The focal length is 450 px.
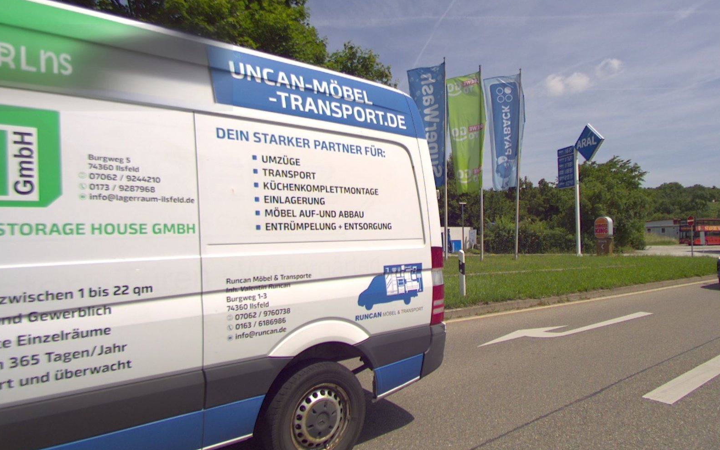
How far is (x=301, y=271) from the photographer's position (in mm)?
2792

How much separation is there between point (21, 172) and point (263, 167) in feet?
3.74

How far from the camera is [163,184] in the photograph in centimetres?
241

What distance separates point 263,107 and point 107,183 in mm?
917

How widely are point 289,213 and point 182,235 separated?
638 mm

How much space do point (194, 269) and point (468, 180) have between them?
21.6 metres

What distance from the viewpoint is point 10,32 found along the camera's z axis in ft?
7.05

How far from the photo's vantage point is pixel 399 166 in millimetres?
3392

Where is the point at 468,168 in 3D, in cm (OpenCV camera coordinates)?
(557, -280, 2302)

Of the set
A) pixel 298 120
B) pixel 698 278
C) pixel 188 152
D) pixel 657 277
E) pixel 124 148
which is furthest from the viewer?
pixel 698 278

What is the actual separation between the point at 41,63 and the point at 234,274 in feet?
4.26

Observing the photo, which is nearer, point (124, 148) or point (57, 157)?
point (57, 157)

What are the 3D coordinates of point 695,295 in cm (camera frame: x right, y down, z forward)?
(843, 172, 1090)

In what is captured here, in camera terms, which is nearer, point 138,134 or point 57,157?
point 57,157

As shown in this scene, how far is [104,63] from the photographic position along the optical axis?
2332 millimetres

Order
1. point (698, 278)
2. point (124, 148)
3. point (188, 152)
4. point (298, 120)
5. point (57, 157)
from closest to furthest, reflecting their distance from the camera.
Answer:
1. point (57, 157)
2. point (124, 148)
3. point (188, 152)
4. point (298, 120)
5. point (698, 278)

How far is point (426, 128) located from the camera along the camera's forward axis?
3.57m

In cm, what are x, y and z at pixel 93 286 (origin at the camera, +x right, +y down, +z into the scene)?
(-123, 28, 216)

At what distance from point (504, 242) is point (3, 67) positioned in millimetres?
34901

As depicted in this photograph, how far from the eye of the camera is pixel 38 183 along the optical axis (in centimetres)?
211

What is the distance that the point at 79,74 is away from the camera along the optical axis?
7.45 feet

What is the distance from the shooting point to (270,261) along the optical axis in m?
2.69

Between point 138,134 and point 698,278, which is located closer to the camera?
point 138,134
